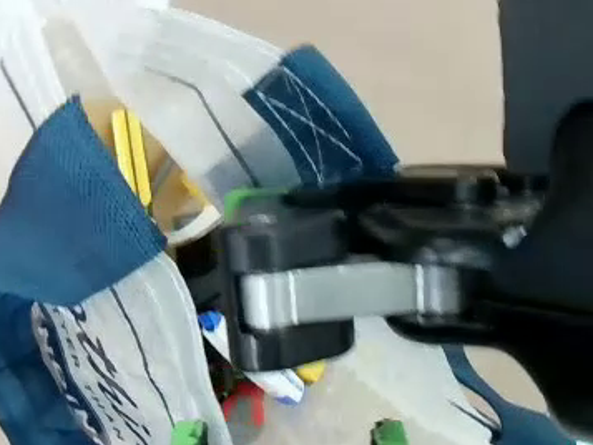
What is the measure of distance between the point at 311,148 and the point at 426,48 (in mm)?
375

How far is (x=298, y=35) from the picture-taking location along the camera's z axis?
0.445m

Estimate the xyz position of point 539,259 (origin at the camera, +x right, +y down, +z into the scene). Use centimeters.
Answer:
(3.6, 0.5, 8.4)

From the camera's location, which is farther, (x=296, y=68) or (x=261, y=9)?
(x=261, y=9)

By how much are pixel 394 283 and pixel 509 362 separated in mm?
485

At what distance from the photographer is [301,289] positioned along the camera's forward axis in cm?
9.7

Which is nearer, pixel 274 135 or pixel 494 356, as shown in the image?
pixel 274 135

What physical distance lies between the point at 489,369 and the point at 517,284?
47.4 cm

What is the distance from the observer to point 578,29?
3.20 inches

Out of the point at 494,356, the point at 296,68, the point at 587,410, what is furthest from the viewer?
the point at 494,356

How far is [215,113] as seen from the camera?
165 millimetres

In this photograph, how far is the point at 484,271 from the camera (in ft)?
0.301

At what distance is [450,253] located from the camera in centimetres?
9.4

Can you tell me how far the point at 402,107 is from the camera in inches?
18.94

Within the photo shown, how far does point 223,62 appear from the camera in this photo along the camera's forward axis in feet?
0.517

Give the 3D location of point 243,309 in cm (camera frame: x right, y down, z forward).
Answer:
(-0.9, 1.4, 9.8)

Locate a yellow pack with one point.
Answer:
(132, 155)

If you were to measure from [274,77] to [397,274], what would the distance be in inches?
2.89
